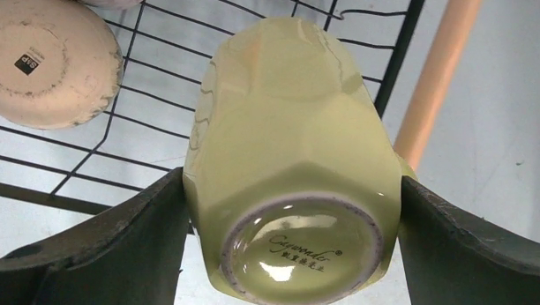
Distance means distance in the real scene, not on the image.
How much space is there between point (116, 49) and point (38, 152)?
6.11 inches

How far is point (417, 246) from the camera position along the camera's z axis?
0.368ft

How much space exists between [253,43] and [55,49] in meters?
0.188

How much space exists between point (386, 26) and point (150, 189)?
366mm

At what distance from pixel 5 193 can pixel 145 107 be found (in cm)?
15.5

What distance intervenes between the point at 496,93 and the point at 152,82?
0.402m

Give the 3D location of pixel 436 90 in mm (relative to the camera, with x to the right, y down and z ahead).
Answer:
(101, -38, 221)

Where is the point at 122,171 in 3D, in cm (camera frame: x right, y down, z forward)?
(-15.0, 1.9, 40.4)

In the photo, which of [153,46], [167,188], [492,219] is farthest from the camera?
[492,219]

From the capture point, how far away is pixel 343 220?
10.3 centimetres

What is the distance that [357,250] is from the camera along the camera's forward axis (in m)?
0.111

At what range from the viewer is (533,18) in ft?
1.406

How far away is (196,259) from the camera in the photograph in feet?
1.444

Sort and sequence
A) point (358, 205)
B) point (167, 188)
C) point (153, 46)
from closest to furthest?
point (358, 205), point (167, 188), point (153, 46)

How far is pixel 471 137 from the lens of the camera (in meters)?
0.457

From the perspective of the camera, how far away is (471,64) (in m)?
0.432

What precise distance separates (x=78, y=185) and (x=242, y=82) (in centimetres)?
33.7

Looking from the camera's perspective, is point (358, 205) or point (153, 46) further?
point (153, 46)

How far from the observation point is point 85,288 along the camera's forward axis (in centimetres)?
7.1

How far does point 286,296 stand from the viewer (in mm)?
119

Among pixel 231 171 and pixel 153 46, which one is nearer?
pixel 231 171

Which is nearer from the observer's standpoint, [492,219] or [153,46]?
[153,46]

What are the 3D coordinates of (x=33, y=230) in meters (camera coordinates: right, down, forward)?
(-0.238, 0.078, 0.406)
